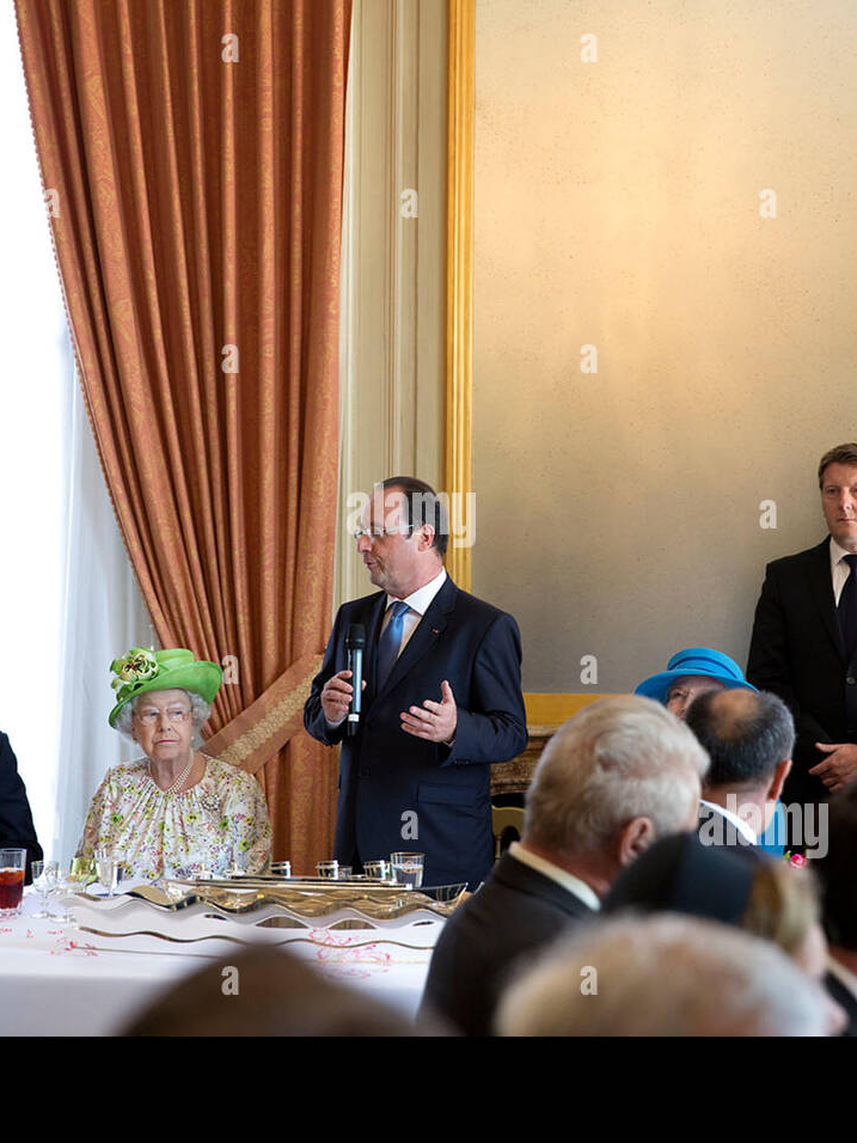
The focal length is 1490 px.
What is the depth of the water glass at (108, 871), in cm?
355.9
